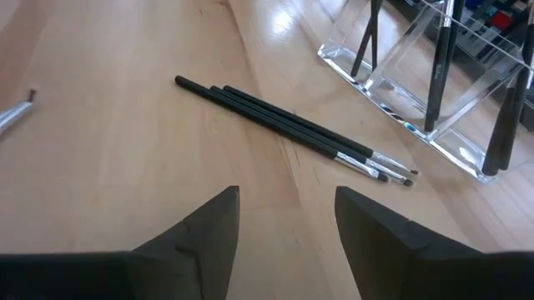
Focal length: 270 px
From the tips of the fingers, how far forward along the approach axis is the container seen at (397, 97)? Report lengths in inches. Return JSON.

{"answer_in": 6.6}

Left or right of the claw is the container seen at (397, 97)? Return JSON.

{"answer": "right"}

